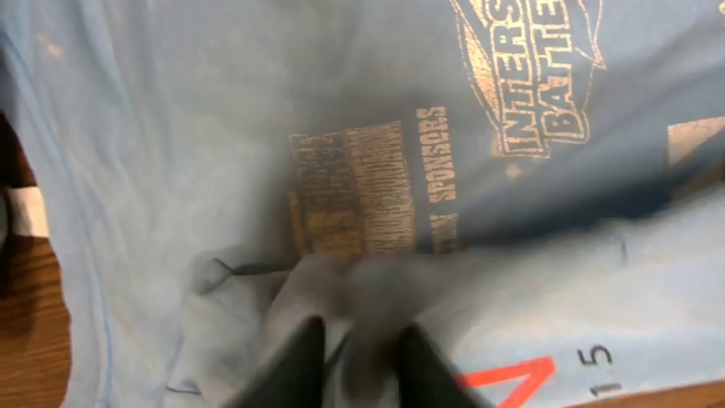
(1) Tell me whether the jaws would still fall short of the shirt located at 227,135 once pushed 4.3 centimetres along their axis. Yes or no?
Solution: yes
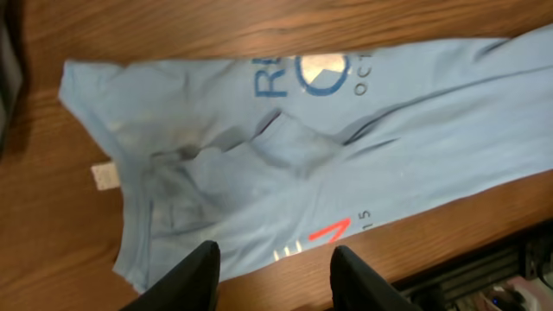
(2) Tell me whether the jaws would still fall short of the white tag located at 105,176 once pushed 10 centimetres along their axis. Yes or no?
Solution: yes
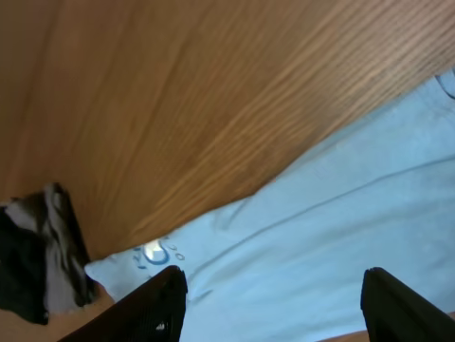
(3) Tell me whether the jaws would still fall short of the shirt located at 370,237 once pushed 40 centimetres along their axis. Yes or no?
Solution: no
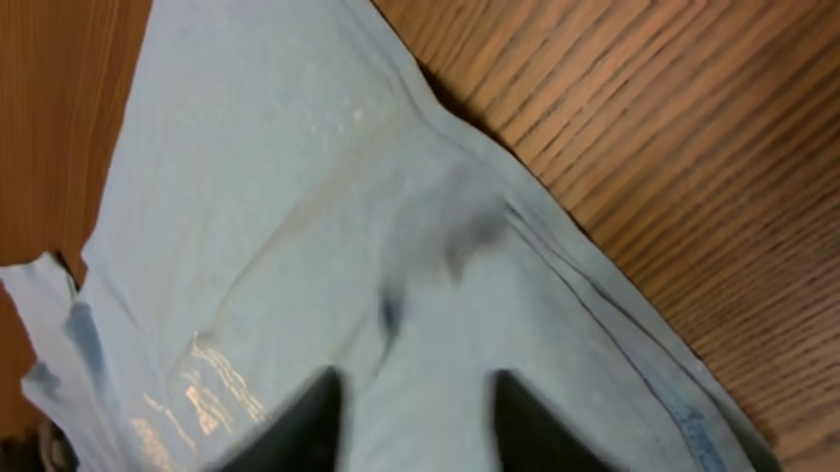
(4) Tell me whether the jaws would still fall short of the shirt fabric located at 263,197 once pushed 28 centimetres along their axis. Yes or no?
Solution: no
